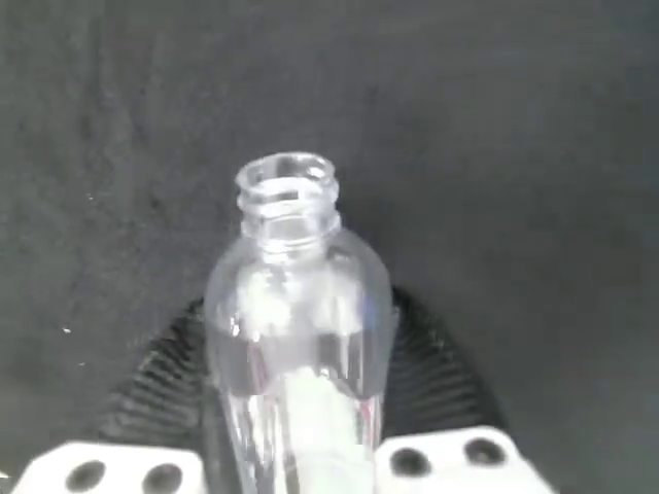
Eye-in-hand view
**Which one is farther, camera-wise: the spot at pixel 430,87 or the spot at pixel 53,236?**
the spot at pixel 53,236

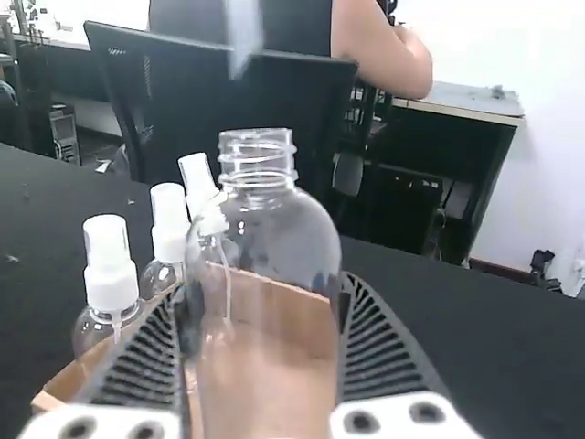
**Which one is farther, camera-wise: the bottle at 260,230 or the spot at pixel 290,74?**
the spot at pixel 290,74

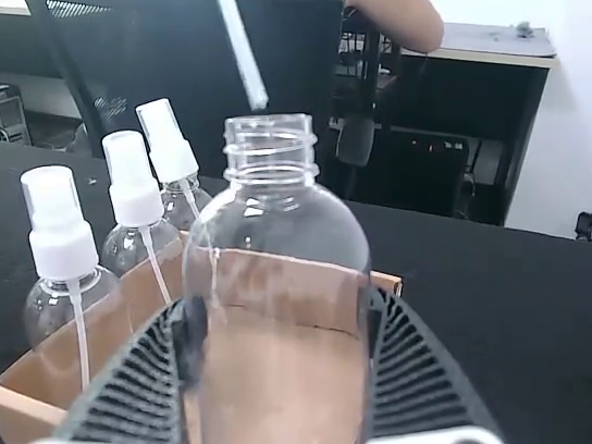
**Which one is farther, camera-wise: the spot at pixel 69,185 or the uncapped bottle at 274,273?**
the spot at pixel 69,185

